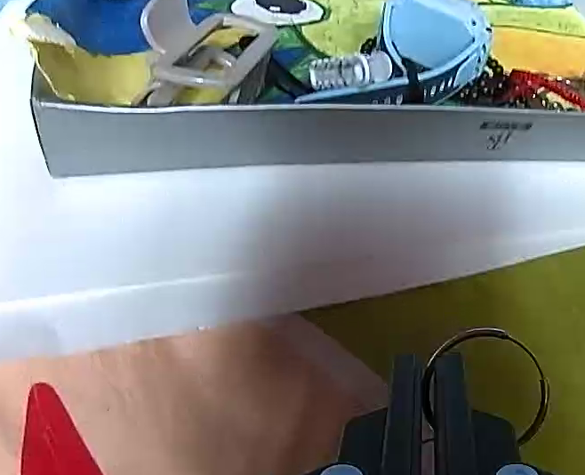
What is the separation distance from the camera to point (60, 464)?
6.26 inches

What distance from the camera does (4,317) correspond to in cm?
16.8

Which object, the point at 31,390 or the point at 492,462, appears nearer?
the point at 492,462

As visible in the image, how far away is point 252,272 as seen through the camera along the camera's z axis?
0.613ft

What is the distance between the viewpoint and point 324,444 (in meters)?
0.170

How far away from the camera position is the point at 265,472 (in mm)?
167

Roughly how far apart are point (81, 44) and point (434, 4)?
166 millimetres

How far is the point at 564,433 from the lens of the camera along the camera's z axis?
0.175 meters

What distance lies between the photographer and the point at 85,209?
7.65 inches

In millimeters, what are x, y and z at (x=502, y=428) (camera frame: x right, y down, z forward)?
(37, 35, 90)

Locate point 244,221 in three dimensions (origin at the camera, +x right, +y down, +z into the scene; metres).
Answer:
(-0.018, -0.005, 0.197)

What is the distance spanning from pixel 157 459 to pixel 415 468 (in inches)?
4.39

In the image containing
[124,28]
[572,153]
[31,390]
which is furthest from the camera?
[124,28]

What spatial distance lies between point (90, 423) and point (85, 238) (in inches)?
2.50

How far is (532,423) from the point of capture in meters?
0.175

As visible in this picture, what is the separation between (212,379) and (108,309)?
41mm

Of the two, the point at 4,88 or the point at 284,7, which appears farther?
the point at 284,7
